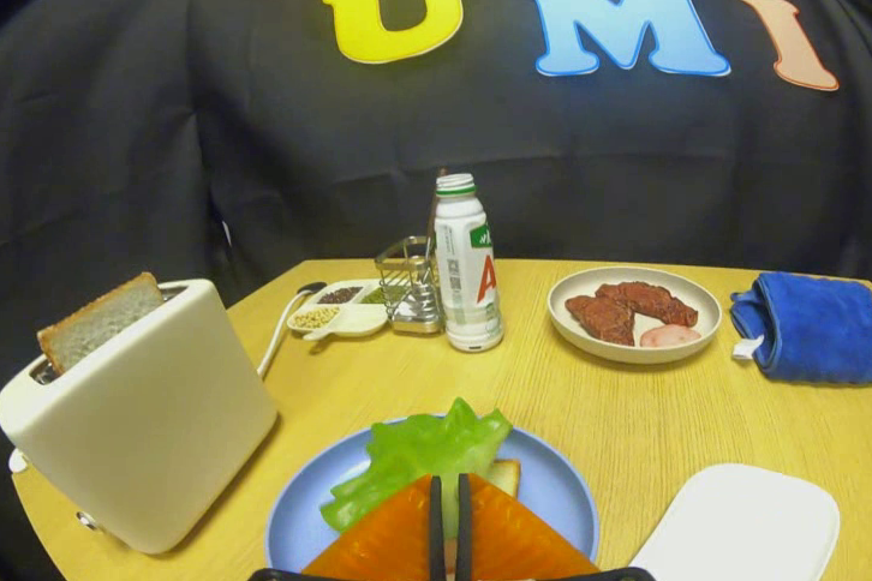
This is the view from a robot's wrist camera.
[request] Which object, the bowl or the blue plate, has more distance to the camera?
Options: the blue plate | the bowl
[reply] the bowl
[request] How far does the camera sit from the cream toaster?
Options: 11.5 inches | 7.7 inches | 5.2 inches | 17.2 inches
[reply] 7.7 inches
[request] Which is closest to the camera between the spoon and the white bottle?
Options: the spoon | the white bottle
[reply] the white bottle
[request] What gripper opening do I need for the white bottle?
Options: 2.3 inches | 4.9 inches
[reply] 2.3 inches
